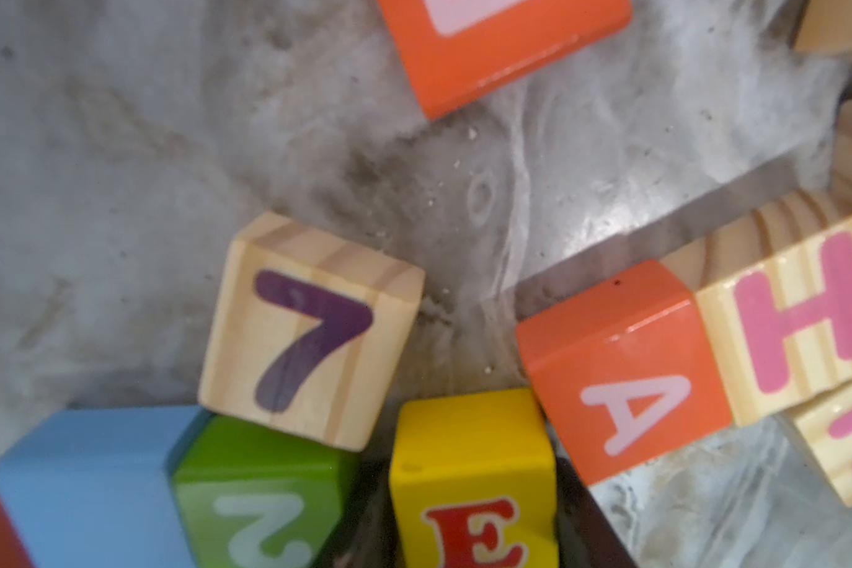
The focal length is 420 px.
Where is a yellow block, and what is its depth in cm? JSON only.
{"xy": [472, 491], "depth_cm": 7.3}
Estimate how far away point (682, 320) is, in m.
0.069
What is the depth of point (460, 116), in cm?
7.1
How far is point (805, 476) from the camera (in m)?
0.103
